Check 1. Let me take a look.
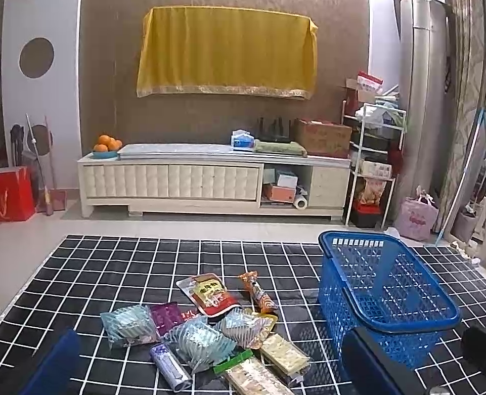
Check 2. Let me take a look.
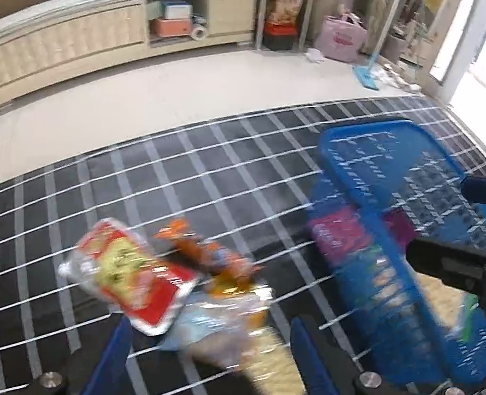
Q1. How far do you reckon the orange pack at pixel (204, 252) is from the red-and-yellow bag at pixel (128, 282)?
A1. 0.08 metres

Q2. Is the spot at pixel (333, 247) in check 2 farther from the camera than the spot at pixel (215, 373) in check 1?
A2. No

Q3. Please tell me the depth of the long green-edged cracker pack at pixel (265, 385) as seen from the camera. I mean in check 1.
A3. 0.36 metres

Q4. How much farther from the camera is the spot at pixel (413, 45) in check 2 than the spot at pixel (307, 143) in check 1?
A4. 0.34 metres

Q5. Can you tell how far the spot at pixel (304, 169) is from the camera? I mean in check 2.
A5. 0.43 metres

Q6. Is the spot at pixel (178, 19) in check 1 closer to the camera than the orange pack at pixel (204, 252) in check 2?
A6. No

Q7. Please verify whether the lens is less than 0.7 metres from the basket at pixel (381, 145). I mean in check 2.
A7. Yes

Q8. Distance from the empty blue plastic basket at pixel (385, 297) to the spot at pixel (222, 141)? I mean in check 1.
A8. 1.75 metres

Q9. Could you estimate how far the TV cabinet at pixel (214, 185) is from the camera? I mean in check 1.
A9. 1.89 metres

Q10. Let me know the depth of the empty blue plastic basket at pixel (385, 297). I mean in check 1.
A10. 0.55 metres

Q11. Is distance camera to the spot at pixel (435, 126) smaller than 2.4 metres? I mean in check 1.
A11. Yes

